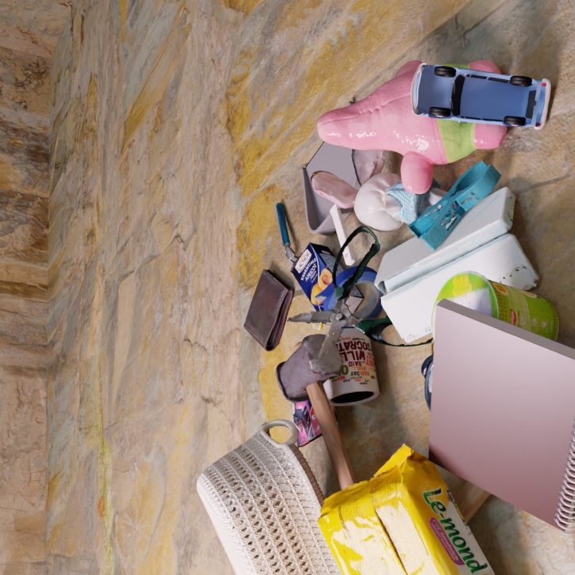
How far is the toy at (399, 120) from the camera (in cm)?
90.4
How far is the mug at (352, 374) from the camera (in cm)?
103.6
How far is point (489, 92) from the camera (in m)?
0.785
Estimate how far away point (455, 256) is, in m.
0.832
